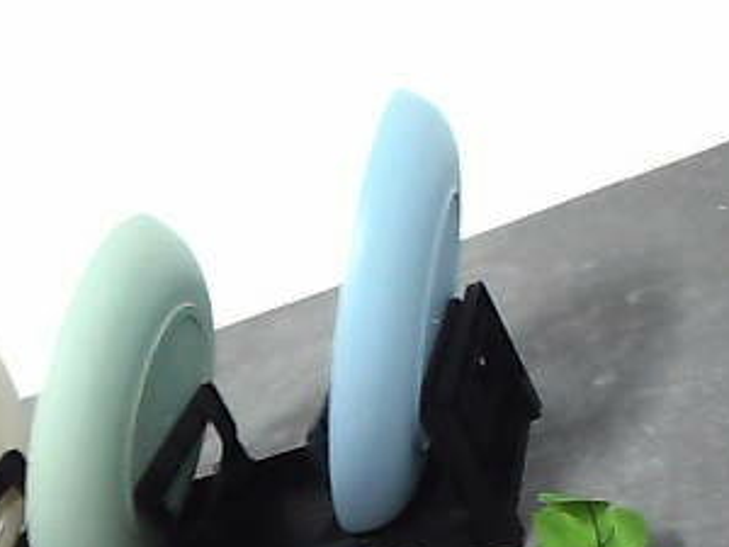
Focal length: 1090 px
Input: How far does the spot at column 584, row 202 lie from the point of view of this shot? (Unit: cm) No need to be exact. Answer in JSON.
Output: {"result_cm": 79}
Input: From where this photo was taken, how far away is the spot at column 572, row 334? (Unit: cm) No need to be exact. Answer in JSON.
Output: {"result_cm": 62}
Input: Could you tell me how far apart the spot at column 489, row 431 and the spot at column 679, row 130 really are? (Unit: cm) No need to be exact. Answer in JSON.
Output: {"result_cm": 37}
Input: the camera and the spot at column 489, row 431 less than 120 centimetres apart? Answer in JSON.
Output: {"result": true}
